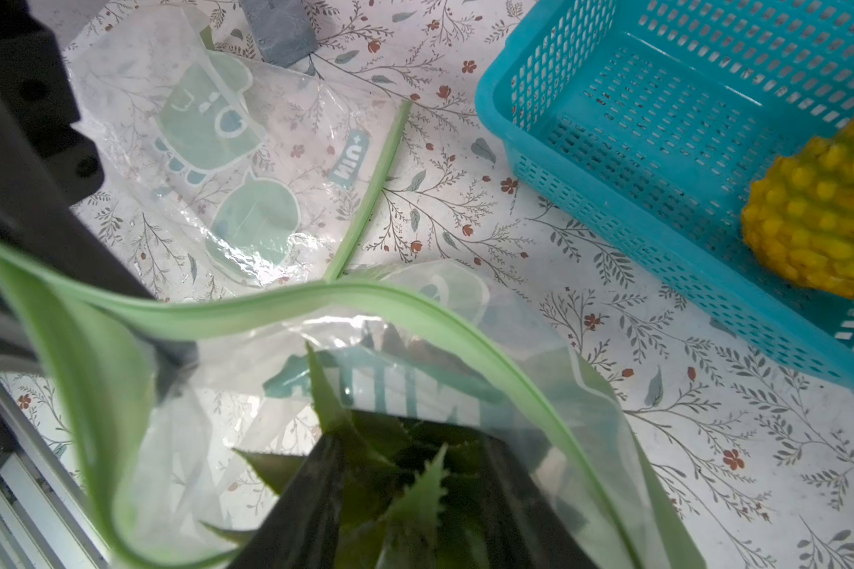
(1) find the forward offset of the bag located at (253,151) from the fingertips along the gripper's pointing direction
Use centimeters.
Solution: 33.8 cm ahead.
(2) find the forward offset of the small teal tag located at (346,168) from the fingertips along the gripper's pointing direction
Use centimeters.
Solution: 31.2 cm ahead.
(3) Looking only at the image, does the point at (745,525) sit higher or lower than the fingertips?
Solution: The point at (745,525) is lower in the image.
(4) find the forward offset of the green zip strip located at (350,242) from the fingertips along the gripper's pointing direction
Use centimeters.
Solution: 25.4 cm ahead.
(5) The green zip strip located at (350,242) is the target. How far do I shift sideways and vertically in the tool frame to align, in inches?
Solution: The gripper should go 2.6 in to the left and 1.8 in down.
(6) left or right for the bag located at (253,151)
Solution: My answer: left.
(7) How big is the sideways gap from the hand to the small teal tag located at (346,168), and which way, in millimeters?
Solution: My estimate is 74 mm to the left.
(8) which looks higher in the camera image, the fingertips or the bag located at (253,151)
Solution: In the camera image, the bag located at (253,151) appears higher than the fingertips.
